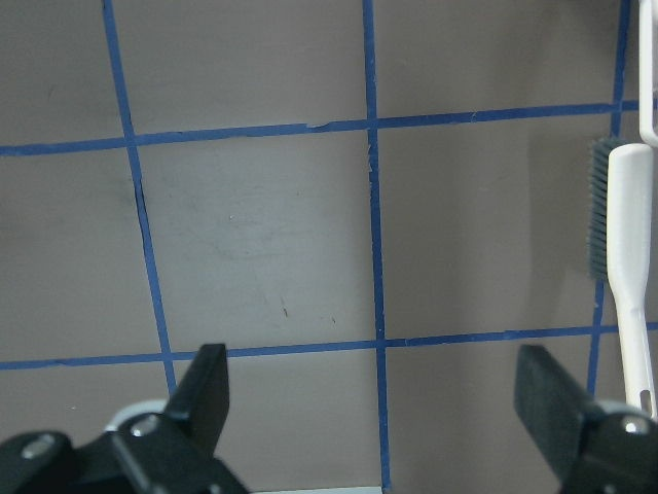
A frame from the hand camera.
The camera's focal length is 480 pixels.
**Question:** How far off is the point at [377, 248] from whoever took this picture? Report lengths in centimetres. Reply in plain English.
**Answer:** It's about 49.4 cm away.

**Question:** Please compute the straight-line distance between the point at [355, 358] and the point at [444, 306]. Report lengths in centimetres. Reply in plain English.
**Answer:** Around 11.2 cm, point to point.

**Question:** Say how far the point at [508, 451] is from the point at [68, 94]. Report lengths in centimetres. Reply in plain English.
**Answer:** About 59.7 cm.

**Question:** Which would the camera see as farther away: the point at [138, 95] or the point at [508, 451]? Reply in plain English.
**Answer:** The point at [508, 451] sits farther back.

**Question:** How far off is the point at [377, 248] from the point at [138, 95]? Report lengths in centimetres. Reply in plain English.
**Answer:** They're about 28.1 cm apart.

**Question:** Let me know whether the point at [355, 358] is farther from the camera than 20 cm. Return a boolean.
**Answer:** true

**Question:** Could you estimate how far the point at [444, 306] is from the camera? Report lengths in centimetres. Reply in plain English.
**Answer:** Looks like 50.5 cm.

